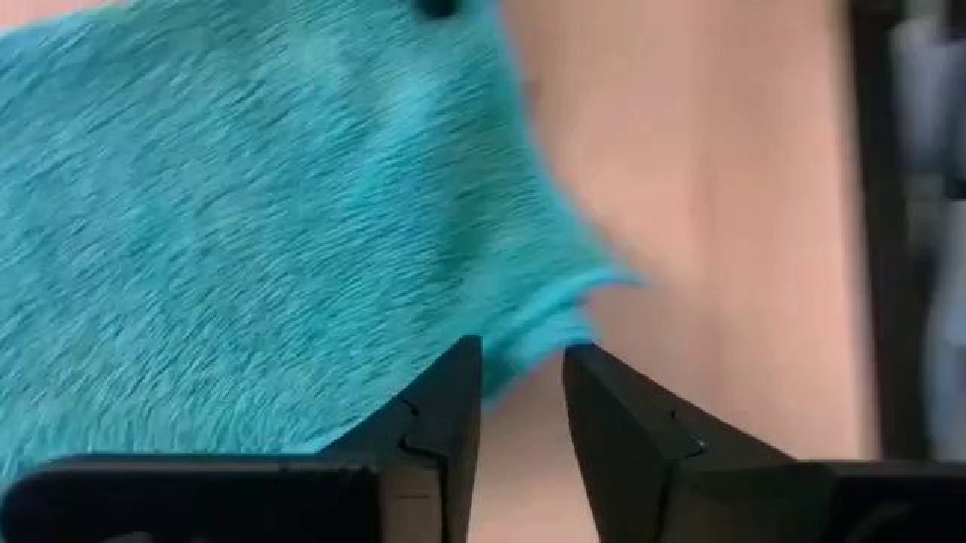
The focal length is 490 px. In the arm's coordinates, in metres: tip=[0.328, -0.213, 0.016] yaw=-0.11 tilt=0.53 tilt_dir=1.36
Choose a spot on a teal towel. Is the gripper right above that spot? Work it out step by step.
Teal towel: pixel (287, 216)
Where the gripper would land: (521, 361)
Gap right in the image ≈ -0.063 m
Gap up in the image ≈ 0.038 m
Image right, in the arm's axes = (cos(yaw), sin(yaw)) = (cos(-0.11), sin(-0.11)) = (0.994, -0.110)
Image up, in the arm's axes = (-sin(yaw), cos(yaw)) = (0.110, 0.994)
Move = gap right * image right + gap up * image up = -0.063 * (0.994, -0.110) + 0.038 * (0.110, 0.994) = (-0.058, 0.045) m
Goal = tip + move = (0.328, -0.213) + (-0.058, 0.045) = (0.270, -0.168) m
Length of the move = sqrt((-0.058)^2 + 0.045^2) = 0.073 m
Lined up (within 0.02 m)? 0.073 >= 0.02, so no
